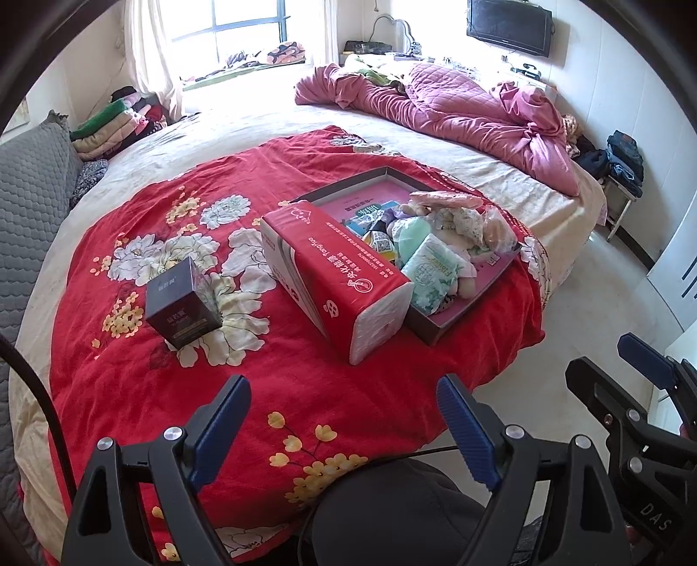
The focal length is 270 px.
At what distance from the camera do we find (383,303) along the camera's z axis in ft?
0.74

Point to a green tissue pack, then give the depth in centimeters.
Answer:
(431, 271), 27.7 centimeters

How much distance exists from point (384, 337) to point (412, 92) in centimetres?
102.9

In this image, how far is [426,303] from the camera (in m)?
0.28

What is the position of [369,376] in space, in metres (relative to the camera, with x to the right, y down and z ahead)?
(0.024, 0.073, 0.266)

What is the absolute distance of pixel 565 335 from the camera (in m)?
0.82

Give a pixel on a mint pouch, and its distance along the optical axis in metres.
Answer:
(412, 230), 0.302 metres

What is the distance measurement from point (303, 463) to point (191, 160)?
90.2 cm

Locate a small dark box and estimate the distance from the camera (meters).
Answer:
[181,302], 0.260 meters

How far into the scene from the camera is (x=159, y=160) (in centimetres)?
73.3

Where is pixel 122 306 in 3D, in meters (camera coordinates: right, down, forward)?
(-0.369, 0.004, 0.326)

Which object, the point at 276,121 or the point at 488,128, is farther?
the point at 276,121

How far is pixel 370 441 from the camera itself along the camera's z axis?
234 millimetres

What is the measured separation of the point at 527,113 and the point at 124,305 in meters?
1.16

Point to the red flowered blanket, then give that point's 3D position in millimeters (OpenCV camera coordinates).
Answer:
(144, 379), at (-256, 94, 259)

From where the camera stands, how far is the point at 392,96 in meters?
0.78

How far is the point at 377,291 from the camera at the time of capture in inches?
8.90

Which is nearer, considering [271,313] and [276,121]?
[271,313]

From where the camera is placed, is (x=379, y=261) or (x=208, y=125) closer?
(x=379, y=261)

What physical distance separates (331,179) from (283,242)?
30.7 centimetres

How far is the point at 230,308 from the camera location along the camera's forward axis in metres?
0.32

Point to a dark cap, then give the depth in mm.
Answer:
[401, 513], 157 mm

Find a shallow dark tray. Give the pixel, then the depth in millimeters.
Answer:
[429, 333], 275 millimeters
